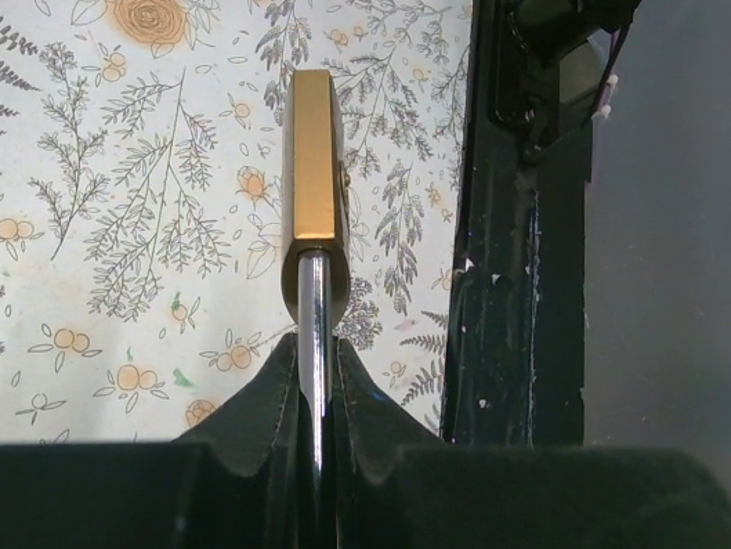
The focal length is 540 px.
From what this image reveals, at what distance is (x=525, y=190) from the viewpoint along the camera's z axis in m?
0.45

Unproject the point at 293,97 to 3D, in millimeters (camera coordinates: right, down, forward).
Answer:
(-16, -40, 122)

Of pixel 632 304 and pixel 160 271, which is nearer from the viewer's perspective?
pixel 160 271

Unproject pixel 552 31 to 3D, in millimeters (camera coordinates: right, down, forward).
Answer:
(149, -194, 446)

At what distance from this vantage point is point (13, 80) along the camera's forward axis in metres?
0.27

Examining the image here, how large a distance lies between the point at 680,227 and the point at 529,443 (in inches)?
11.61

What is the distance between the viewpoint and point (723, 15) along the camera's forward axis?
2.239 feet

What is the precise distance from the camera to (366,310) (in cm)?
34.6

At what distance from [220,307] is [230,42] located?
170 millimetres

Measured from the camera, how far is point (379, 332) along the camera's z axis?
347 millimetres

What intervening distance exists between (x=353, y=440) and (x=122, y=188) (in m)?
0.25

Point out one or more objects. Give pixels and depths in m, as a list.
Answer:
- flowered desk (58, 221): 0.266 m
- brass padlock (314, 155): 0.116 m

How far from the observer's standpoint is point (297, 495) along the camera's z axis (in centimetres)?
9.3

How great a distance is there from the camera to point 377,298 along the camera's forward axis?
353 mm

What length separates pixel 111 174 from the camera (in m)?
0.28

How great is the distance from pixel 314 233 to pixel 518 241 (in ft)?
1.14

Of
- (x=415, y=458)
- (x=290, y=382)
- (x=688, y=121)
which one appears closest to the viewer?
(x=415, y=458)

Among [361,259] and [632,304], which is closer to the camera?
[361,259]
